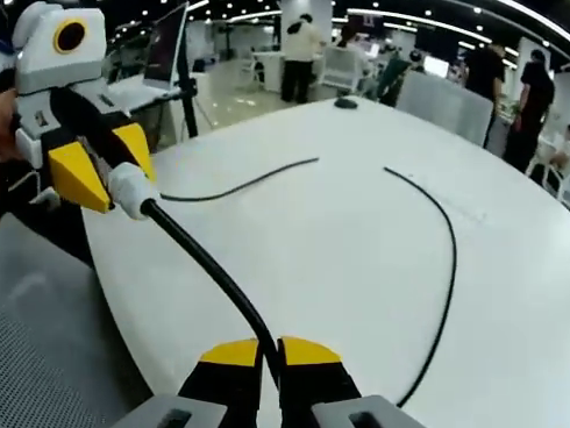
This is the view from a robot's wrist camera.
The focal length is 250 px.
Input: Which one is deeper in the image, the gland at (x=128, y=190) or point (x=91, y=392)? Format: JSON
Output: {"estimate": "point (x=91, y=392)"}
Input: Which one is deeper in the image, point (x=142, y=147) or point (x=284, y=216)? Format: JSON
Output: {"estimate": "point (x=284, y=216)"}
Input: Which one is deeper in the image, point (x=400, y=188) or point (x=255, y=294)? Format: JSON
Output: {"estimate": "point (x=400, y=188)"}
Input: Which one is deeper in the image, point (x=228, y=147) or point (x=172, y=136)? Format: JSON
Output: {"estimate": "point (x=172, y=136)"}
